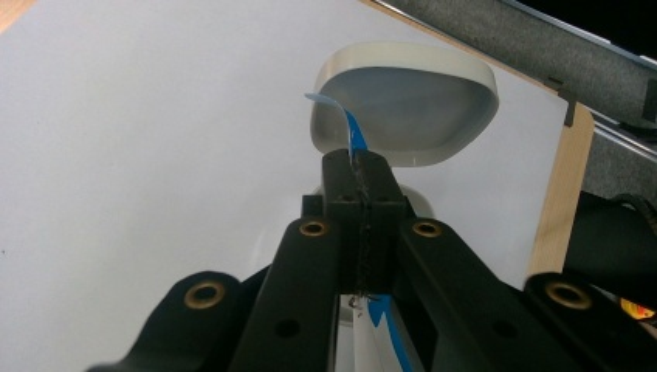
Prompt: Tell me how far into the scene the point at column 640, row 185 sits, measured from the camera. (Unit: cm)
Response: 113.1 centimeters

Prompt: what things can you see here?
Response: a gripper, a shallow dish, a thin curled piece, a tabletop

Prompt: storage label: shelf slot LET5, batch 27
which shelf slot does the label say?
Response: LET5

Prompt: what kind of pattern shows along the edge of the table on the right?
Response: light wood grain

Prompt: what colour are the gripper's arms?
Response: the gripper's arms are black.

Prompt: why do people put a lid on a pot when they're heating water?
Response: it keeps the heat in so the water boils faster.

